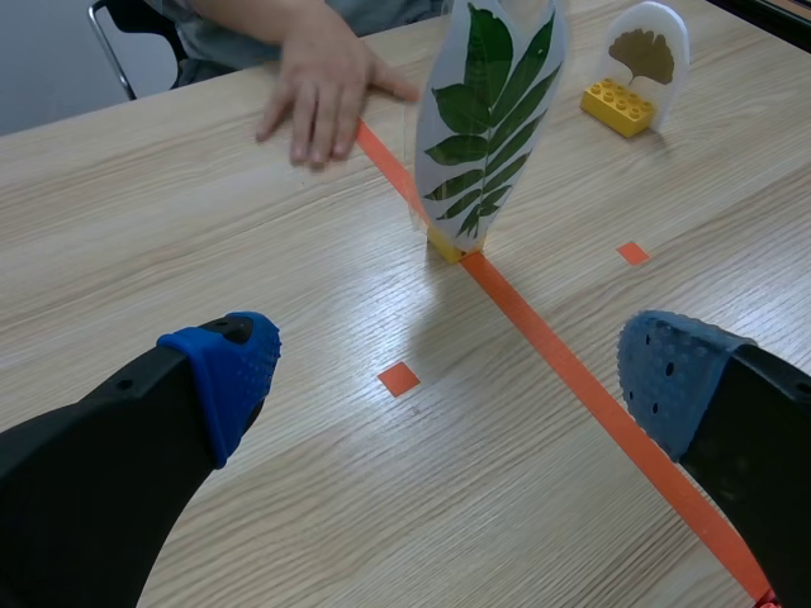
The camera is 0.294 m above the table.
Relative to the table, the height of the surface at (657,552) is 0.000 m.
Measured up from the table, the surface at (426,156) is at 0.111 m.
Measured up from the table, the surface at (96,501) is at 0.219 m.
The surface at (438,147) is 0.119 m above the table.
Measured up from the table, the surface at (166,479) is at 0.206 m.
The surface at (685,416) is 0.206 m above the table.
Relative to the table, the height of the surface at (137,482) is 0.212 m.
